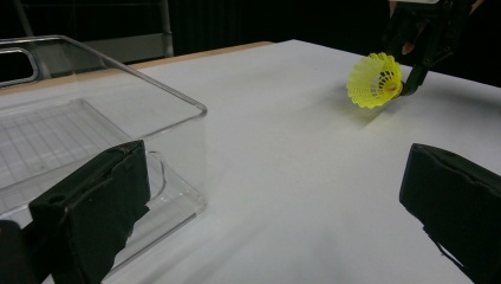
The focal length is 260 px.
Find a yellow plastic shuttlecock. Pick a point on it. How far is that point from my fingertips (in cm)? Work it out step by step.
Where the fingertips would meet: pixel (273, 156), depth ≈ 11.2 cm
Yellow plastic shuttlecock: pixel (375, 81), depth ≈ 30.6 cm
Ahead = object depth - fingertip depth = 30.6 - 11.2 = 19.4 cm
Right of the fingertips ≈ 14.1 cm
Down from the fingertips ≈ -7.9 cm
Straight-line distance = √(ahead² + right² + down²) = √(19.4² + 14.1² + (-7.9)²) = 25.3 cm
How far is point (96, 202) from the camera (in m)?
0.06
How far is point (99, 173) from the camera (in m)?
0.07
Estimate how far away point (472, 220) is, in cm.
6.6
